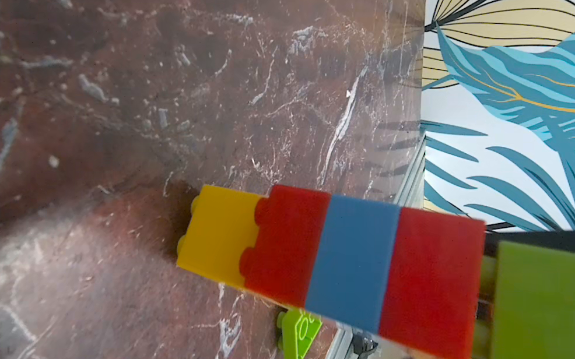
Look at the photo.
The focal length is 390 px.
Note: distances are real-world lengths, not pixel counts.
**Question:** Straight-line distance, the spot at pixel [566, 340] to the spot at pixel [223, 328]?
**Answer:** 5.3 inches

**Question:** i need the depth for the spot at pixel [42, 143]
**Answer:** 3.8 inches

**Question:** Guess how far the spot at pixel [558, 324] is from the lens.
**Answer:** 4.1 inches

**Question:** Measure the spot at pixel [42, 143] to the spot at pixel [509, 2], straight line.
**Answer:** 26.3 inches

